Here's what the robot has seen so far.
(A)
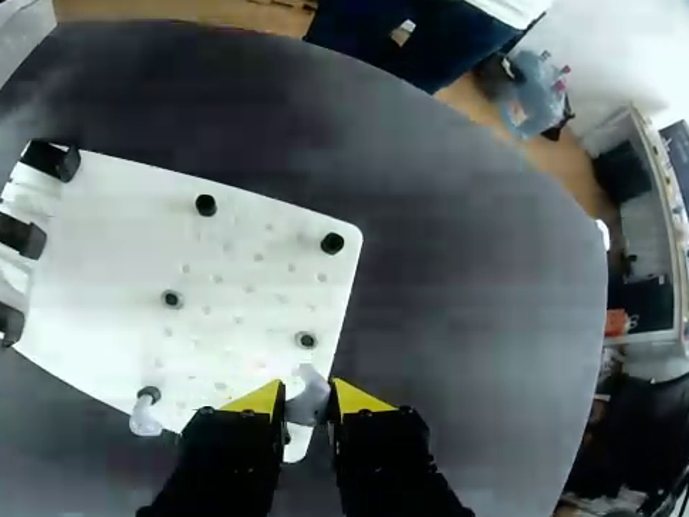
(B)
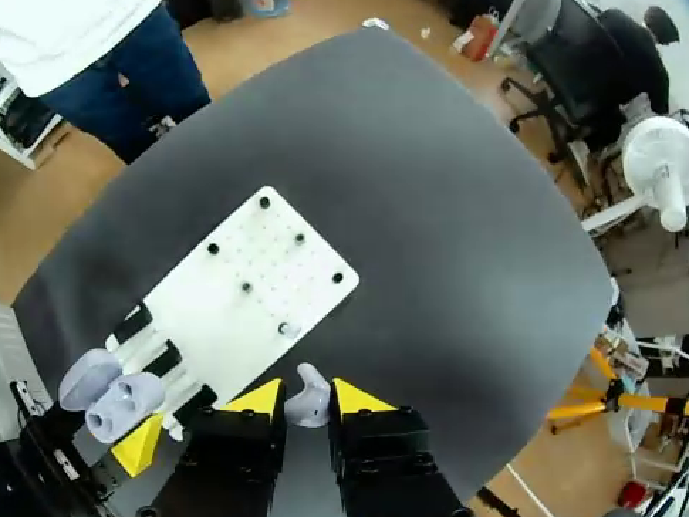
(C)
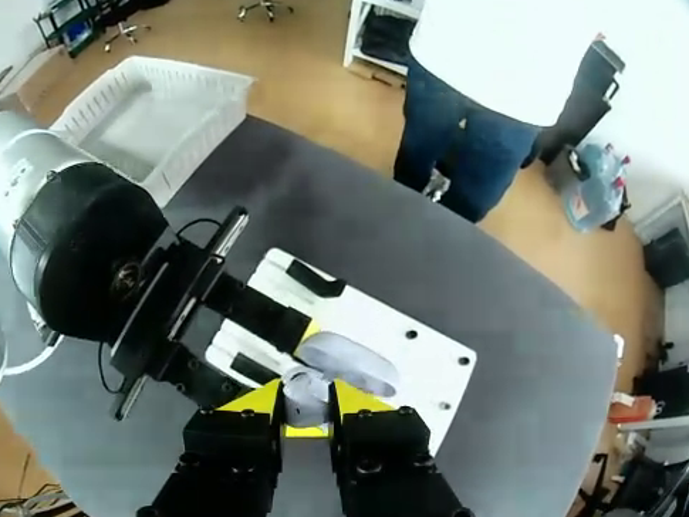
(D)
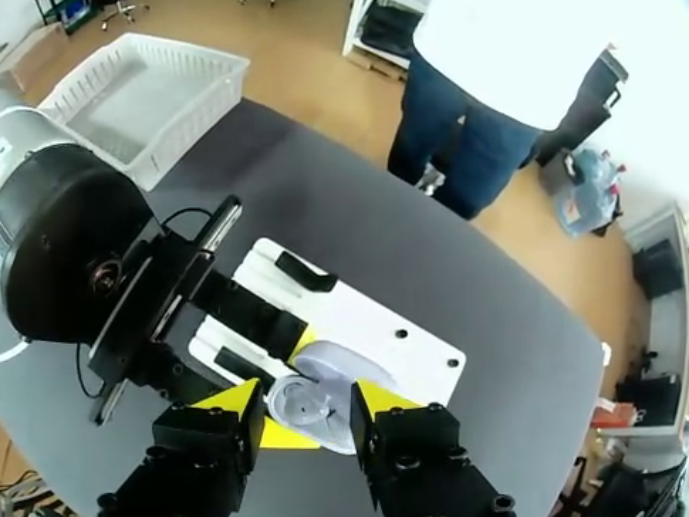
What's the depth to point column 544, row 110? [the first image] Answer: 125.8 cm
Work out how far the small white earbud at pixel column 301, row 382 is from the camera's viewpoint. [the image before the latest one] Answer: 10.7 cm
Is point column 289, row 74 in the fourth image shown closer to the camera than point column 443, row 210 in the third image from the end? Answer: no
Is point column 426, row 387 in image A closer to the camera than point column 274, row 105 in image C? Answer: yes
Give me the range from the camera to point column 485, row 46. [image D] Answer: 42.6 cm
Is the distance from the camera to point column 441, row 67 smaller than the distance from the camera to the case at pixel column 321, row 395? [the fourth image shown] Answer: no
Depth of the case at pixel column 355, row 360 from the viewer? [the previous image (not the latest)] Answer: 13.1 cm
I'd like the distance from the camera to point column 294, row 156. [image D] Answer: 40.5 cm
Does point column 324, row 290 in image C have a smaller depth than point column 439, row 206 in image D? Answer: yes
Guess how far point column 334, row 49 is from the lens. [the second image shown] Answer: 42.0 cm
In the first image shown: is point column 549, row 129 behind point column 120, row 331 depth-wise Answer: yes
